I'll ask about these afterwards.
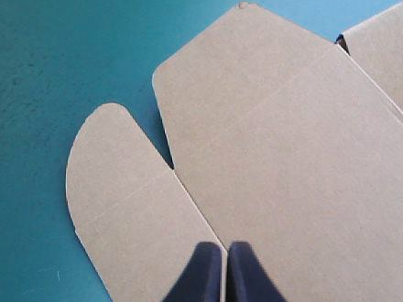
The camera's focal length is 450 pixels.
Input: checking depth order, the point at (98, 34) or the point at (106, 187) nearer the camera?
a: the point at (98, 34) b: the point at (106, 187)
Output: b
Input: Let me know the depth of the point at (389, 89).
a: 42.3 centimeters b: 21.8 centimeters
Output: a
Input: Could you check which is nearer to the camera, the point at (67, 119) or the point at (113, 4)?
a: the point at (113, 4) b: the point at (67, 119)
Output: b
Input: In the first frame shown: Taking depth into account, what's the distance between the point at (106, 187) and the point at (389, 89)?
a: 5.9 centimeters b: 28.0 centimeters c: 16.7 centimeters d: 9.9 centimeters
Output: b
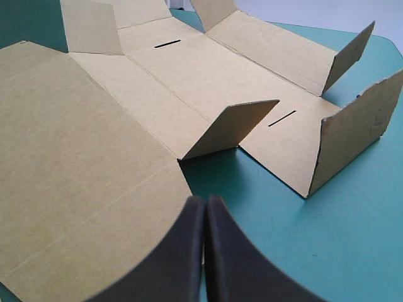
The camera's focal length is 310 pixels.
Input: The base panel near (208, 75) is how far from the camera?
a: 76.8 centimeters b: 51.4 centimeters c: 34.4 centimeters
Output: b
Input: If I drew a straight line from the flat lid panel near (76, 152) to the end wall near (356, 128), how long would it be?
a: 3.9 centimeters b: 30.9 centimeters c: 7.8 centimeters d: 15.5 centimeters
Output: b
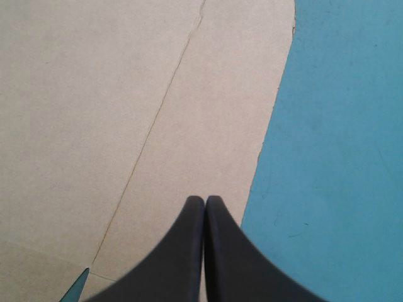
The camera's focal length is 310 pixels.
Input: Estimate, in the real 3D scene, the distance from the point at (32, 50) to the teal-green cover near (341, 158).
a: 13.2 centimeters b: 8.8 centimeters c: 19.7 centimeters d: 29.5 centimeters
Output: d
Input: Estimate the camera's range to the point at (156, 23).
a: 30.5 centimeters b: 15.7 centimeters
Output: a
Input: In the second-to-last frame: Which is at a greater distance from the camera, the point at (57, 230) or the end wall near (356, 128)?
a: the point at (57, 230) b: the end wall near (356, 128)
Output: b
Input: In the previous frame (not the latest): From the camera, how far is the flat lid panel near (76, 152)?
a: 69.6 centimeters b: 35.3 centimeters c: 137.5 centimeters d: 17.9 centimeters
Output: b
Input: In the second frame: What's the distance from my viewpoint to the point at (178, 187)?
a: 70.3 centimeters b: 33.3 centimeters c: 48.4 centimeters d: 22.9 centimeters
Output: b
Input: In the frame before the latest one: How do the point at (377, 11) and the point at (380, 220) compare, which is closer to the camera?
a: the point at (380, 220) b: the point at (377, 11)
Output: a
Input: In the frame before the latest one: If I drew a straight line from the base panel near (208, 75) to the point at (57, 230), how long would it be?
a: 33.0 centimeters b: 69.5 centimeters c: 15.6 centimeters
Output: a
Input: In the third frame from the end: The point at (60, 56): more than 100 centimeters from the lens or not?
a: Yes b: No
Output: b
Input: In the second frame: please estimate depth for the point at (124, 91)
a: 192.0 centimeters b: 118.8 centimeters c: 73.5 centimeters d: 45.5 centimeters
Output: d
